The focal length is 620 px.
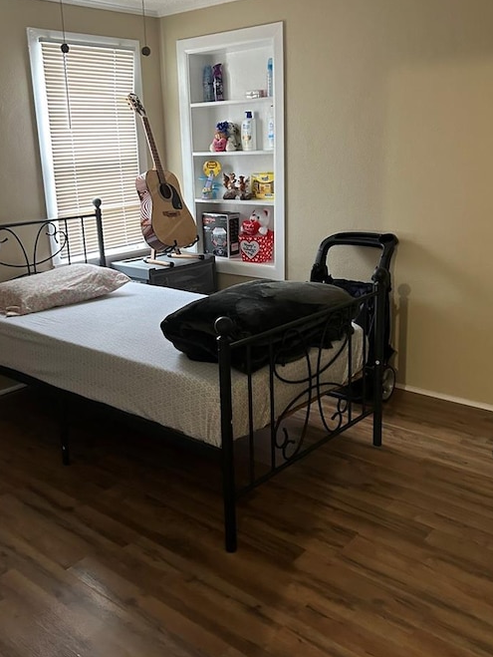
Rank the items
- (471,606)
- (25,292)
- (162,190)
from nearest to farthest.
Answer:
(471,606)
(25,292)
(162,190)

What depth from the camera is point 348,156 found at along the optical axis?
364 centimetres

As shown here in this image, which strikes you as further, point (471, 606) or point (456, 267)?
point (456, 267)

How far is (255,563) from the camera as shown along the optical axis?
7.57 ft

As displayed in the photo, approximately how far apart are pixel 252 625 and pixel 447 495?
43.8 inches

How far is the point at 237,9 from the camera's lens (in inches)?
154

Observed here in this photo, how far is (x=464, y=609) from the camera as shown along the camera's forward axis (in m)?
2.09

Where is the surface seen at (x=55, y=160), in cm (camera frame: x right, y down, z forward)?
(-123, -108, 391)

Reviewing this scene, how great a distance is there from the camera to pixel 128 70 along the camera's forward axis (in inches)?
167

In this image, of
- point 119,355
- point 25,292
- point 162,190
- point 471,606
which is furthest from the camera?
point 162,190

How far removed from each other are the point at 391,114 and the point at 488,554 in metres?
2.30

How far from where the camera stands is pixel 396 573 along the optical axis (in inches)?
88.9

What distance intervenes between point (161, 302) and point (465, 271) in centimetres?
166

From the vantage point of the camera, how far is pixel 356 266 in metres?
3.80

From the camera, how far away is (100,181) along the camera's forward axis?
13.8 feet

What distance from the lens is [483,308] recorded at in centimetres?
335

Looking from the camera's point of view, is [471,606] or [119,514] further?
[119,514]

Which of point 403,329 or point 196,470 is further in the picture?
point 403,329

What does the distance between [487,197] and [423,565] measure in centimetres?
188

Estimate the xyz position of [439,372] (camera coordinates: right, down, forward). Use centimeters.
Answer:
(111, 25, 361)

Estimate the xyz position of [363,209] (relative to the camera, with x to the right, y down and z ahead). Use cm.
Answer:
(69, -71, 367)

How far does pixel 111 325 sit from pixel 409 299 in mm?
1727

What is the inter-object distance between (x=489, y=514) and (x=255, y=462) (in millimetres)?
1041
